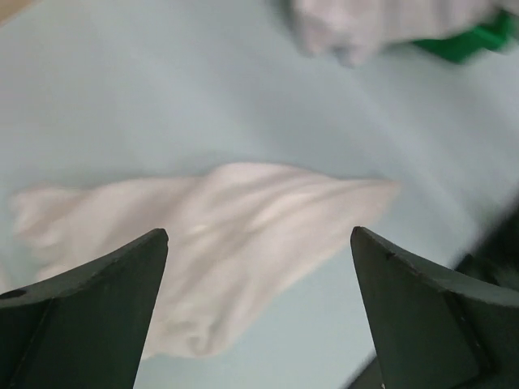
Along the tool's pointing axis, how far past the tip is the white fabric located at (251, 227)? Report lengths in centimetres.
8.7 cm.

